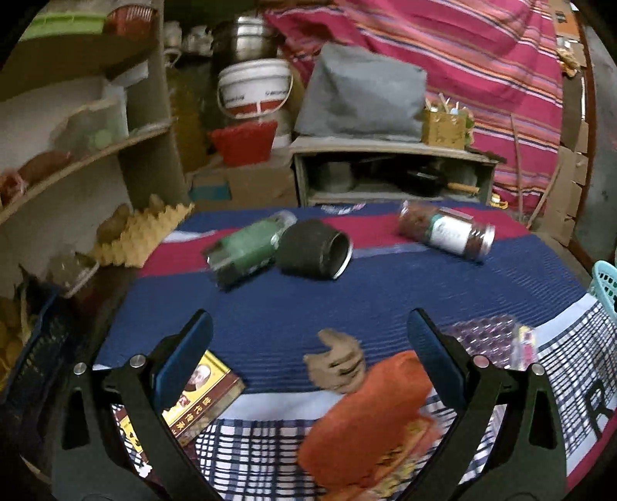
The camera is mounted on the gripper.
the camera and the point at (498, 353) less than 37 centimeters apart? Yes or no?
=> Yes
Find a purple bubble pack. Give the pixel, then the depth in cm.
=> (486, 339), 17.3 centimeters
Depth reading at the labelled jar at pixel (447, 231)?
=> Approx. 28.7 centimeters
Give me the depth of the green bottle.
=> Approx. 27.9 centimeters
